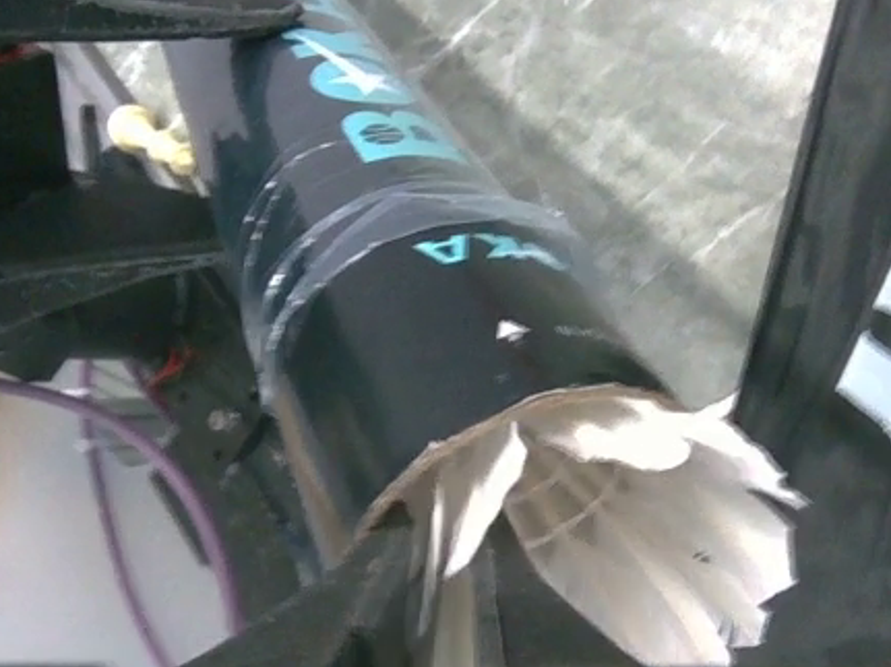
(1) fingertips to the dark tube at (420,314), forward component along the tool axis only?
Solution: 19 mm
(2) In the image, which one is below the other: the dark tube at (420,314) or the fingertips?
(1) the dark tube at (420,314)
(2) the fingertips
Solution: 2
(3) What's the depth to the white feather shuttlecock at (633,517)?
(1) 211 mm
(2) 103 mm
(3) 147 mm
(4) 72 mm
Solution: 3
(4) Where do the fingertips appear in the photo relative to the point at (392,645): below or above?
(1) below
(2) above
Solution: 2
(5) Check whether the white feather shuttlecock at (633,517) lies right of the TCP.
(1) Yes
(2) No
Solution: 1
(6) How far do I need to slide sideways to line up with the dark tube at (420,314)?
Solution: 3 mm to the left
